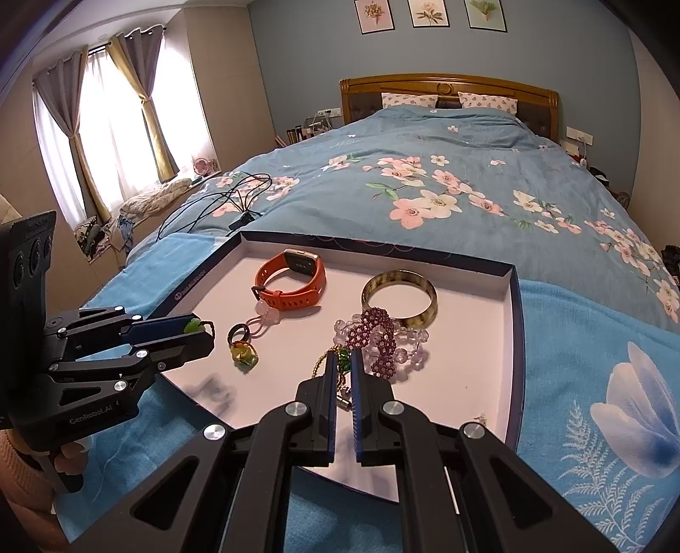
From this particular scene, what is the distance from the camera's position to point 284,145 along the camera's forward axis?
2483mm

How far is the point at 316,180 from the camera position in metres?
0.601

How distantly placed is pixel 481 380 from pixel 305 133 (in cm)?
253.9

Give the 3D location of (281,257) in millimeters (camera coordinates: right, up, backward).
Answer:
(-60, 37, -258)

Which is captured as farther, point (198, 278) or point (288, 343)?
point (198, 278)

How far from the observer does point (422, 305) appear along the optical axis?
0.207 meters

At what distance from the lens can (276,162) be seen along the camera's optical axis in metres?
1.038

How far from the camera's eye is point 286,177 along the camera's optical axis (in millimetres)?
894

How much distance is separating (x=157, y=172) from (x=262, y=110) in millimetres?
1271

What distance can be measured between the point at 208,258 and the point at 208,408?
16.7 cm

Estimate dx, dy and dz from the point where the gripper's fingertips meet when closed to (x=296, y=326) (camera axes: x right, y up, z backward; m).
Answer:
(-0.038, 0.010, -0.082)

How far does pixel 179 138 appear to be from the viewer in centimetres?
179.5

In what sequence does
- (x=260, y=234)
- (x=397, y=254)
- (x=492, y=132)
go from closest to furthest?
1. (x=397, y=254)
2. (x=260, y=234)
3. (x=492, y=132)

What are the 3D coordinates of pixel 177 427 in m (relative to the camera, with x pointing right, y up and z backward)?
(-0.125, -0.101, -0.151)

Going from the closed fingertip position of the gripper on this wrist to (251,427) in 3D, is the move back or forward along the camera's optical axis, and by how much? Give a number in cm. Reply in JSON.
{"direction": "back", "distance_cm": 5.5}

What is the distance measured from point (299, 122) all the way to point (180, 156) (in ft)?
4.103

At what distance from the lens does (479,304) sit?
0.197m

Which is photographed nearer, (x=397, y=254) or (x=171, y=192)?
(x=397, y=254)

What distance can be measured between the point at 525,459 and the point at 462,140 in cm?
134.2

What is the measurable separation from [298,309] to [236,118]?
266.1 centimetres

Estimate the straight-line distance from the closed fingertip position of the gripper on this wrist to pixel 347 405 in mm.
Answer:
40

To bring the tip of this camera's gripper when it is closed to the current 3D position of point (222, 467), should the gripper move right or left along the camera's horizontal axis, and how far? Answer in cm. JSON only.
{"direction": "left", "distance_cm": 3.4}

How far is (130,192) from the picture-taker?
1.653 metres

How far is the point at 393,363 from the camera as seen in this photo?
16.2 centimetres

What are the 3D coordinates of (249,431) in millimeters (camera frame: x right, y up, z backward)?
(-30, -45, -73)

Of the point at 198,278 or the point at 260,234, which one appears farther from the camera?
the point at 260,234

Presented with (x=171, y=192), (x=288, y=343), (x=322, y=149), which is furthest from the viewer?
(x=171, y=192)
